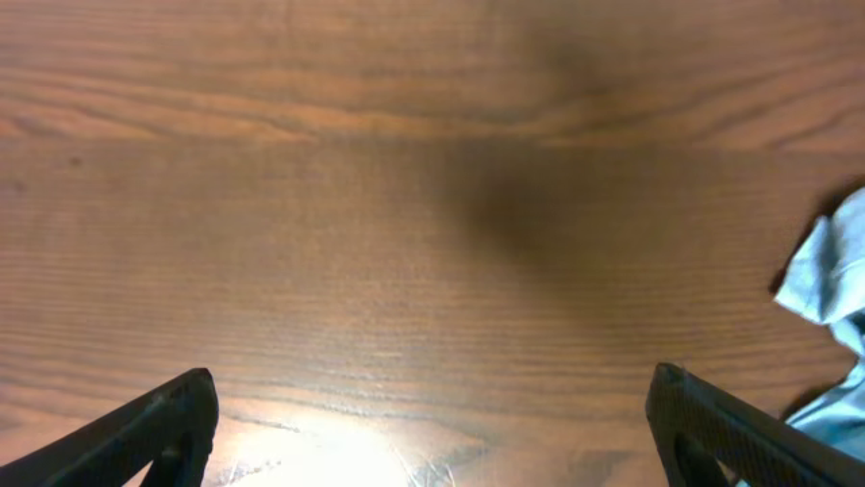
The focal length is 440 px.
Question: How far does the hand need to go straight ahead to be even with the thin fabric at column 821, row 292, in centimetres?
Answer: 14.7 cm

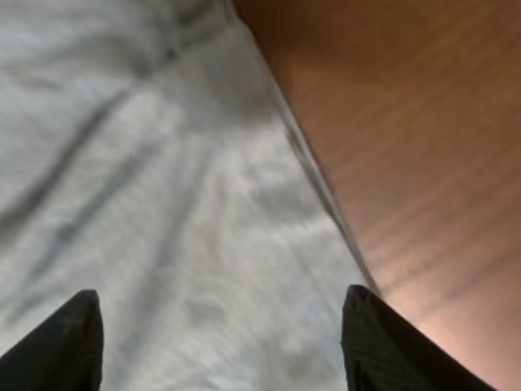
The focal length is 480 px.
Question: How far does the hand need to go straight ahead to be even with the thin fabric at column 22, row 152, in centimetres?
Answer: 8.5 cm

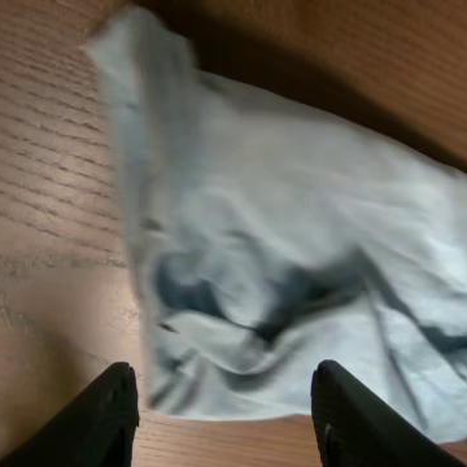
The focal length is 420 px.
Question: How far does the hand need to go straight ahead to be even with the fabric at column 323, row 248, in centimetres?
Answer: 10.9 cm

